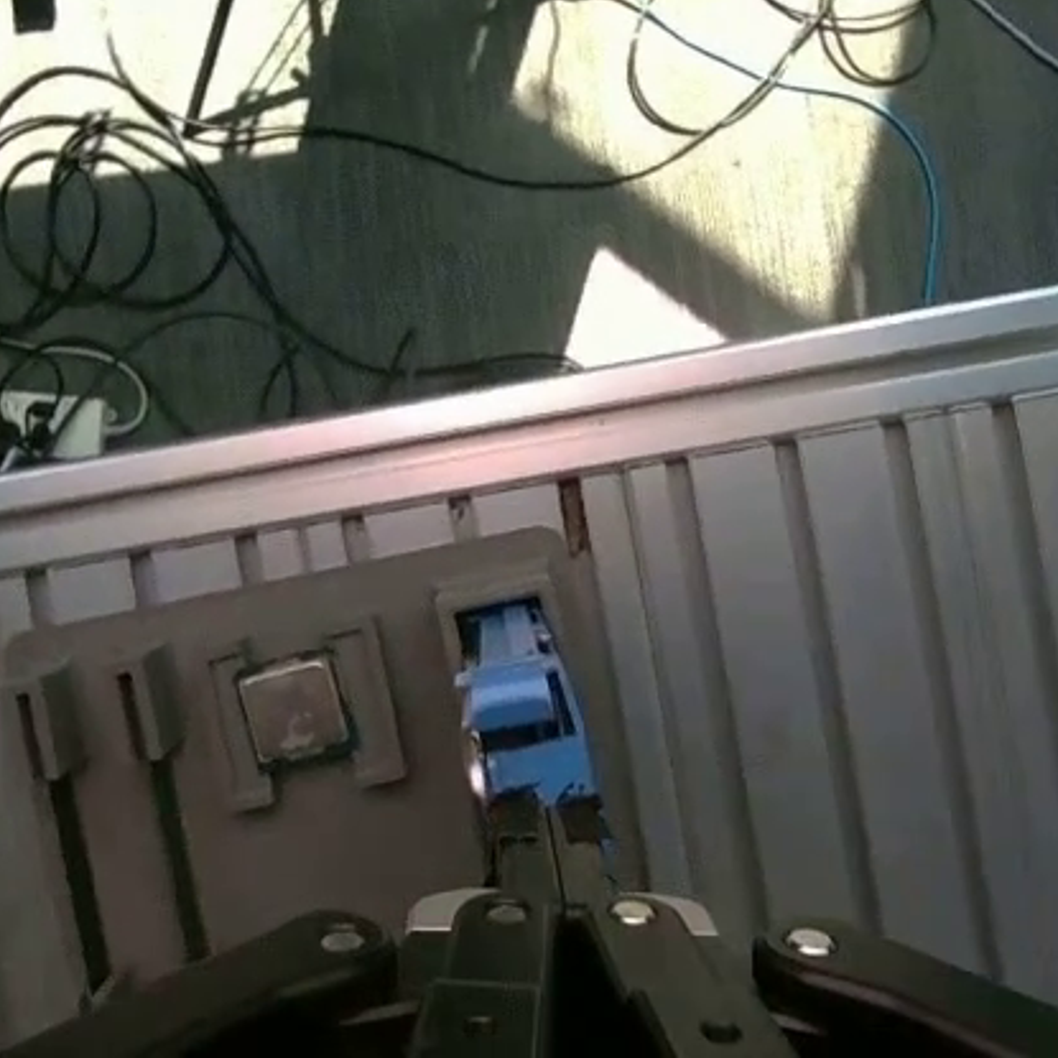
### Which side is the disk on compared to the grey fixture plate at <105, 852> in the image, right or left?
right

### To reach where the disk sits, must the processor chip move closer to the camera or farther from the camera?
closer

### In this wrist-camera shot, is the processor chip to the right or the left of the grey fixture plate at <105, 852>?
right

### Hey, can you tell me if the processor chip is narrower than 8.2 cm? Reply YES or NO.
YES

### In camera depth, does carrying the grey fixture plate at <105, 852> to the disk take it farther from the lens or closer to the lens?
closer

